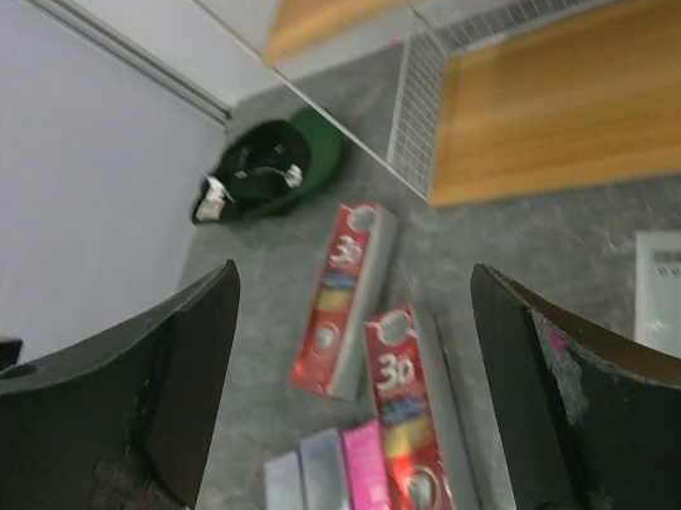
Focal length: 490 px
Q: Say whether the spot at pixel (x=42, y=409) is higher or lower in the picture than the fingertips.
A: Lower.
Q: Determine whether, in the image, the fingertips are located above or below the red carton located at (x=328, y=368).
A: Above.
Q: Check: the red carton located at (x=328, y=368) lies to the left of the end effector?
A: Yes.
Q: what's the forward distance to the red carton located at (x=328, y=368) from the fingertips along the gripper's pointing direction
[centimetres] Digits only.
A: 10.6
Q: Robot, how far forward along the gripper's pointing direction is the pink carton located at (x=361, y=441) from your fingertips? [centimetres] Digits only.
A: 4.0
